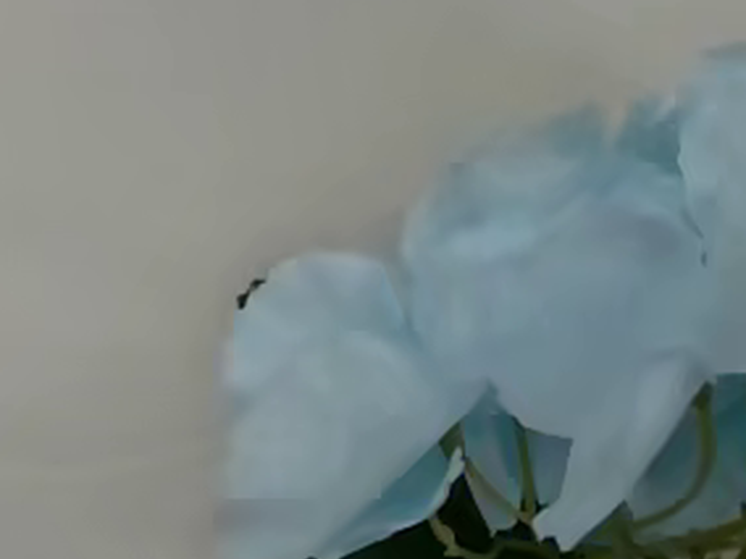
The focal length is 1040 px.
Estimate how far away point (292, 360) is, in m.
0.14
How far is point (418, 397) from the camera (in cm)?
13.7
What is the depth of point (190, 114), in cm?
21.2
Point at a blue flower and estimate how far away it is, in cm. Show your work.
Position in the image: (334, 421)
Endpoints: (350, 255), (350, 549)
Apparent size = 549 - 255 = 294 px
Physical size ≈ 4.2 cm
Distance = focal length × physical size / apparent size = 1040 × 4.2 / 294 = 14.9 cm
